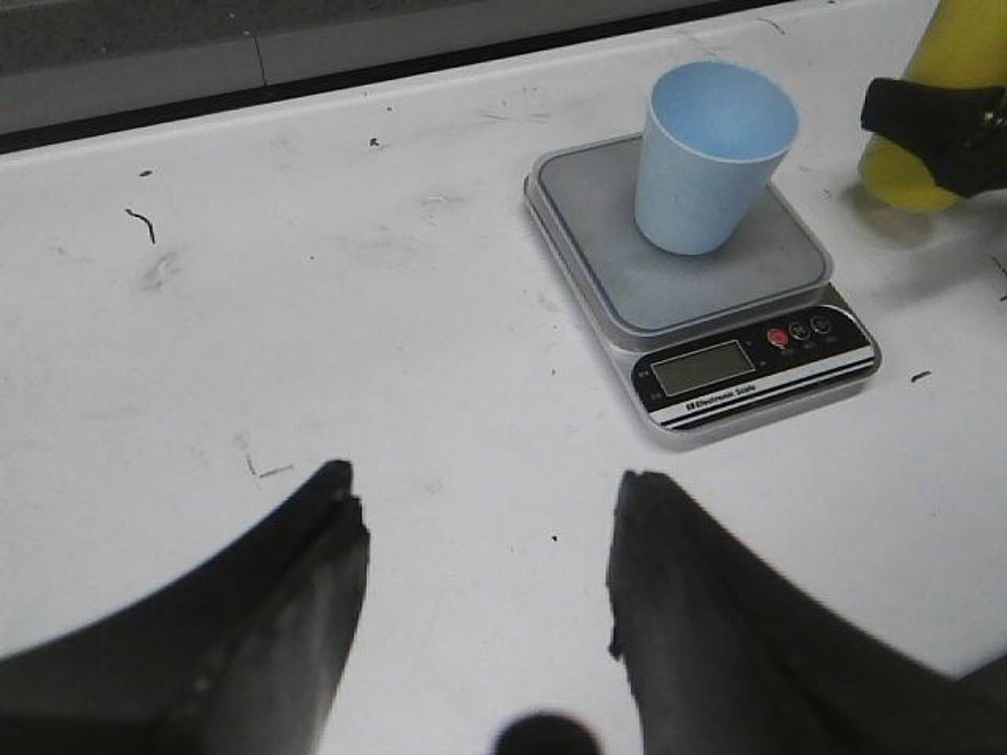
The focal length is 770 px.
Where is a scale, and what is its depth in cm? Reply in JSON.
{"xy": [732, 338], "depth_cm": 42.9}
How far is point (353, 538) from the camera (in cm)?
11.1
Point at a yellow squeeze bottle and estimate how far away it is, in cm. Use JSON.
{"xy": [960, 54], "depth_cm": 40.8}
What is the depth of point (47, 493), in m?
0.376
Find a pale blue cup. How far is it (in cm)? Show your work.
Position in the image: (721, 125)
Endpoints: (693, 253), (735, 64)
Size in pixels = √((735 - 693)² + (253 - 64)²) = 194 px
True size ≈ 10.0 cm
Depth = focal length × true size / size in pixels = 770 × 10.0 / 194 = 39.7 cm
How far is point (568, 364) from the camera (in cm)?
43.8
